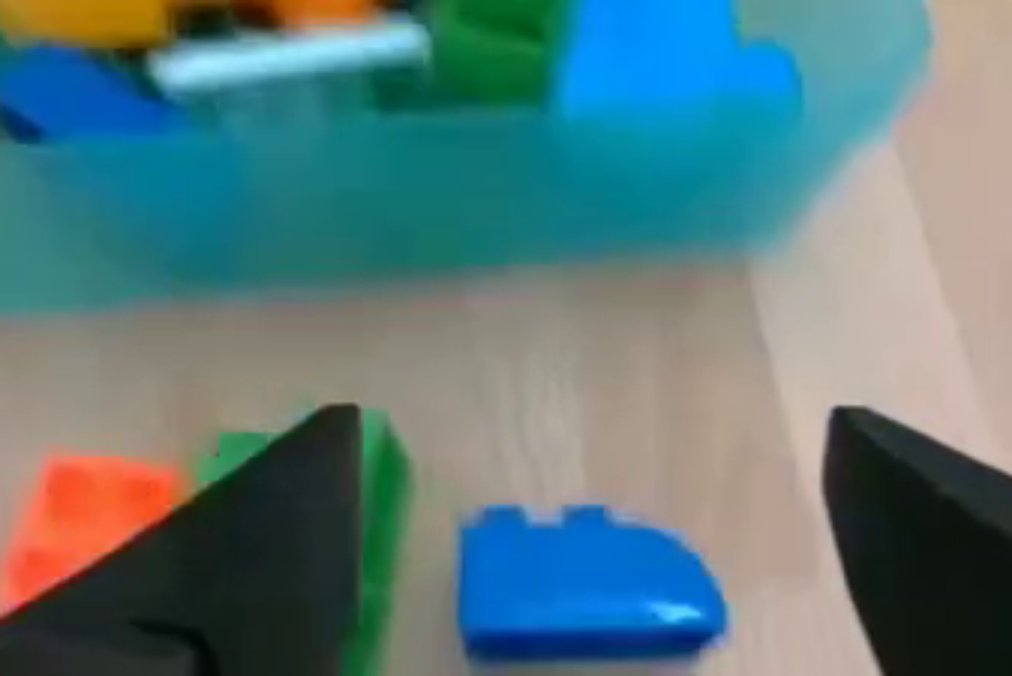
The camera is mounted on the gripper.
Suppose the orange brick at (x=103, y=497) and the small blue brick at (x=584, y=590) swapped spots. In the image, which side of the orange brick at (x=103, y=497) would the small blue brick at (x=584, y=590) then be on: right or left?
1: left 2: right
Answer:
1: left
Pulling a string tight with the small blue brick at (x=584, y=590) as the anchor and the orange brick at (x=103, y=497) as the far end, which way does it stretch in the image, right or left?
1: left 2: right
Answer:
1: left
